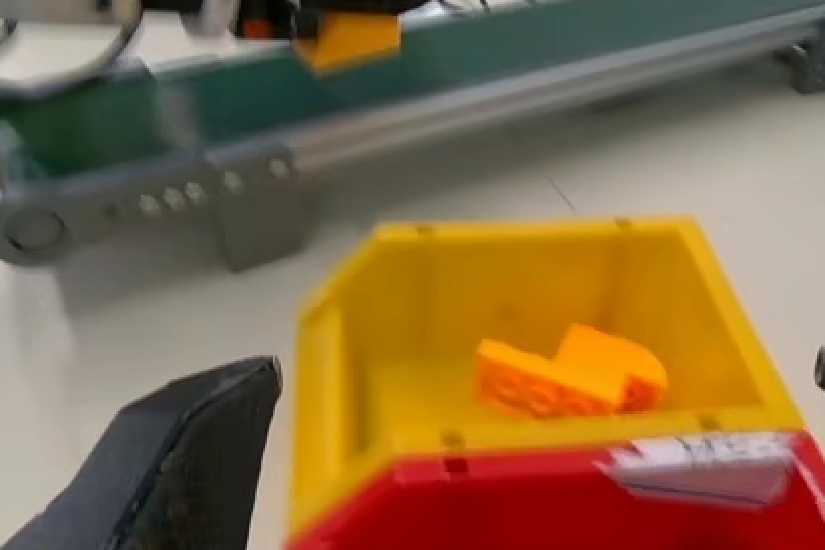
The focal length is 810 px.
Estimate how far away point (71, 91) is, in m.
0.40
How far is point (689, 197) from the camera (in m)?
0.52
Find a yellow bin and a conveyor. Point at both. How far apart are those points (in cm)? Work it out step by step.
Yellow bin: pixel (390, 332), depth: about 37.5 cm
Conveyor: pixel (215, 141), depth: about 38.0 cm
Difference across the image: about 12.2 cm
Depth difference = 38.0 - 37.5 = 0.5 cm
Straight-line distance = sqrt(difference across the image^2 + depth difference^2) = sqrt(12.2^2 + 0.5^2) = 12.2 cm
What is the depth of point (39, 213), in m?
0.34
